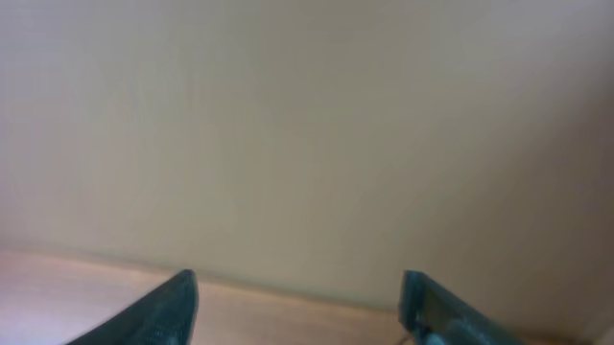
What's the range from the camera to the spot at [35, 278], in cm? 66.6 cm.
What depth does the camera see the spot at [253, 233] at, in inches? 24.0 in.
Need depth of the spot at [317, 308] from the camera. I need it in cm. 63.0 cm.
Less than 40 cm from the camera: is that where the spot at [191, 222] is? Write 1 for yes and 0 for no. 0
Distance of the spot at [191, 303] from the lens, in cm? 9.1 cm.
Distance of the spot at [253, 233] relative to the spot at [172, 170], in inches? 7.6 in.
